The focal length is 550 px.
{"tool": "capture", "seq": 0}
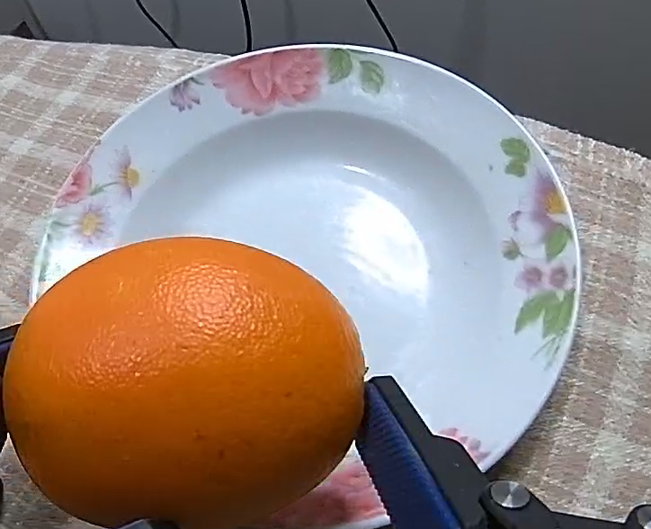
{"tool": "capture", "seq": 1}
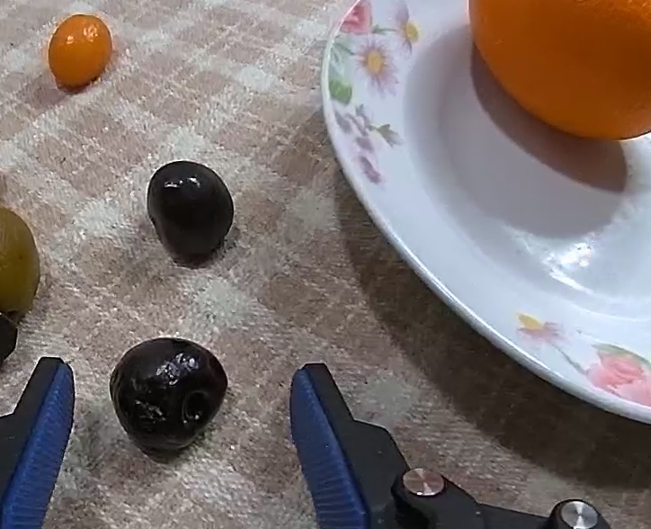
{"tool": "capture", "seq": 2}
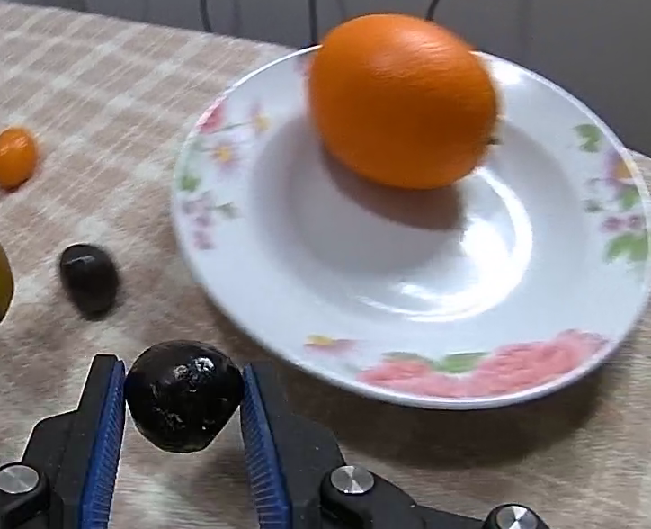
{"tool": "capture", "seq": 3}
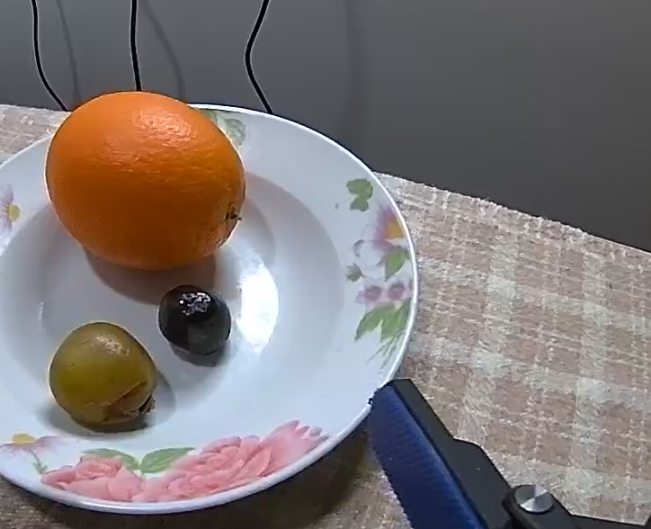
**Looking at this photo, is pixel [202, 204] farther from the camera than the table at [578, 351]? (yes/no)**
no

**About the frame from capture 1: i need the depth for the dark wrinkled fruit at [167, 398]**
about 10.8 cm

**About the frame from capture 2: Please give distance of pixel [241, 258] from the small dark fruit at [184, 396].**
about 7.3 cm

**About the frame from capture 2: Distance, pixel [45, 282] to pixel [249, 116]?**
about 10.6 cm

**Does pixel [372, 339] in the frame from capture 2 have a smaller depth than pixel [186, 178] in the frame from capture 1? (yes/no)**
no

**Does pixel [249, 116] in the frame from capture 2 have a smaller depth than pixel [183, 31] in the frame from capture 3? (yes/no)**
yes

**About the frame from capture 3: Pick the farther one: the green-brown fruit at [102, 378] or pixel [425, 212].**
pixel [425, 212]

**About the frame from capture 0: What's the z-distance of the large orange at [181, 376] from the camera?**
about 8.7 cm

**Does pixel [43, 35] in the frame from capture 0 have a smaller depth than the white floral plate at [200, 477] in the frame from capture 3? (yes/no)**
no

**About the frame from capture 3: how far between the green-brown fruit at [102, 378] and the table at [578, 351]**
about 18.0 cm

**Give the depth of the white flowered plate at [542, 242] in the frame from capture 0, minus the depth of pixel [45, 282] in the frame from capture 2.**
-3.0 cm

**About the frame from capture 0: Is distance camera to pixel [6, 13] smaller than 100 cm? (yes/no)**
yes

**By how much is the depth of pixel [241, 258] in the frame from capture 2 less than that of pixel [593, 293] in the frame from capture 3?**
5.2 cm

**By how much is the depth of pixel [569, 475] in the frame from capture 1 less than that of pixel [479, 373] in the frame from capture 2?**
3.0 cm

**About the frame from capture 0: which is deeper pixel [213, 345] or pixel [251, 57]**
pixel [251, 57]

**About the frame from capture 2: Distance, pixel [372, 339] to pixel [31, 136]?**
about 20.5 cm

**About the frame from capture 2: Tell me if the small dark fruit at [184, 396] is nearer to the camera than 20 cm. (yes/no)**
yes

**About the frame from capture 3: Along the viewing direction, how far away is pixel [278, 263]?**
about 21.3 cm

